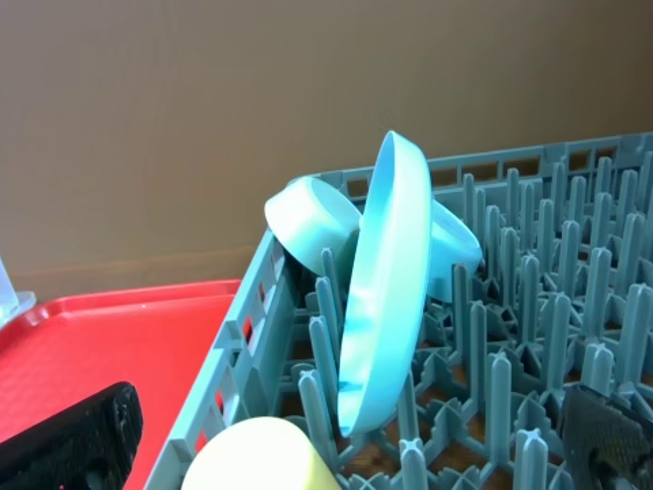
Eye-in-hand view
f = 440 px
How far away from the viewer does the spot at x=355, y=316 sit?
33.8 centimeters, roughly.
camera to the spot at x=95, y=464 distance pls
Looks like 8.2 centimeters.
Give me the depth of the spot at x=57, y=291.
About 61.7 centimeters from the camera.
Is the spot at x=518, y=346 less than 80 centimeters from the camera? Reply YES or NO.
YES
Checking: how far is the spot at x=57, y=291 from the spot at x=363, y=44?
The distance is about 51.9 centimeters.
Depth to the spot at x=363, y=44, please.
It's roughly 52.6 centimeters from the lens.
